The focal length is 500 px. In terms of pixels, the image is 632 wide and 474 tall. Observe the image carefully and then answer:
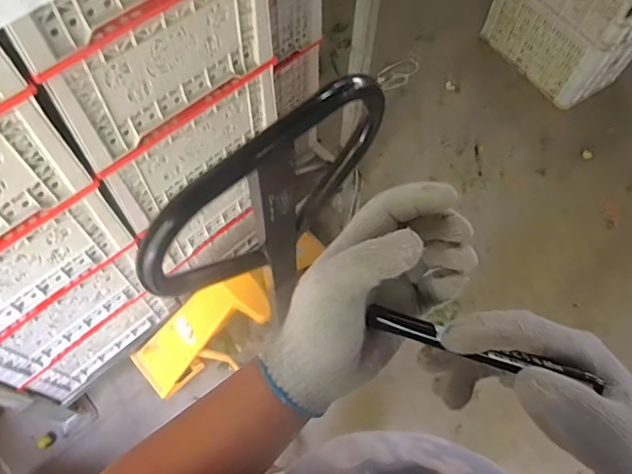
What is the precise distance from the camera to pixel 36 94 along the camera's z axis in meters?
0.678

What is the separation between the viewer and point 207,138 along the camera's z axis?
1040 mm

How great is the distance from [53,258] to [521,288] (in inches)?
57.87

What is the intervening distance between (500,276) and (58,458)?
150.4 cm

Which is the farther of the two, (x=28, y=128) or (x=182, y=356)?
(x=182, y=356)

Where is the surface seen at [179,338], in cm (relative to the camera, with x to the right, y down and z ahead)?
(-37.7, 27.8, 137.1)

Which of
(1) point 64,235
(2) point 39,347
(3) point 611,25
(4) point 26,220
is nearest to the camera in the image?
(4) point 26,220

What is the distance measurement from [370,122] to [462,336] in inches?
15.45

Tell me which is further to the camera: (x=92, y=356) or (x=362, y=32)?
(x=92, y=356)

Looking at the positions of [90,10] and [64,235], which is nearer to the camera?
[90,10]

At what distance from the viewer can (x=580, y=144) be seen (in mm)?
2039

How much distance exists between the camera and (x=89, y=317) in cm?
118.5

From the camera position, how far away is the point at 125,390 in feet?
4.823

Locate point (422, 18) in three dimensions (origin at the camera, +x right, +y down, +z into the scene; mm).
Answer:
(476, -982, 2286)

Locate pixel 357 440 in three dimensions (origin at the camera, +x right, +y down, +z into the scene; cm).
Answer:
(3.6, 17.6, 43.8)

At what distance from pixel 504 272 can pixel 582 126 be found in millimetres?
751

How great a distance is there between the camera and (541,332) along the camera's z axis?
31.0 cm

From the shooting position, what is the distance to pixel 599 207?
192.6 centimetres

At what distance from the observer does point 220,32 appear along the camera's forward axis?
2.863 ft

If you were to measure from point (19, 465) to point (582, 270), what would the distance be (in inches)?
74.75

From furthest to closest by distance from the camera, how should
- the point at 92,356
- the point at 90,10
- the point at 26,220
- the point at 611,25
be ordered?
1. the point at 611,25
2. the point at 92,356
3. the point at 26,220
4. the point at 90,10

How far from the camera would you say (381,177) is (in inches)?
71.94

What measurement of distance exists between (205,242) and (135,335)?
1.182 ft
